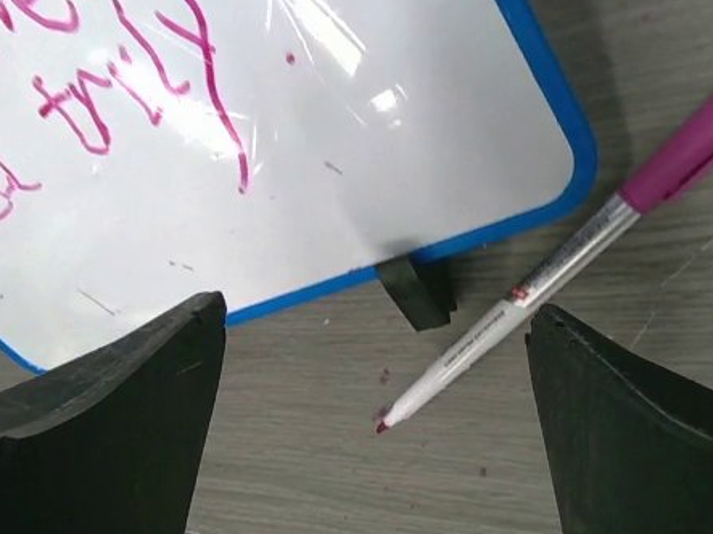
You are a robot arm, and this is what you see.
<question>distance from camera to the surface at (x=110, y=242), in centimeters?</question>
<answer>24.6 centimeters</answer>
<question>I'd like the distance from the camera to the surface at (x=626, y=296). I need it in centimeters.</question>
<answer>19.9 centimeters</answer>
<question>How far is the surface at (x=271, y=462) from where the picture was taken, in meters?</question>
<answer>0.291 meters</answer>
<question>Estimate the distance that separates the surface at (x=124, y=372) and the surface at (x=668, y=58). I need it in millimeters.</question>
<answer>172 millimeters</answer>
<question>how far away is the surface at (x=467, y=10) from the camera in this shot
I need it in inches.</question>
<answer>5.8 inches</answer>
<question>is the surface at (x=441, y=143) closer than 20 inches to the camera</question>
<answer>yep</answer>
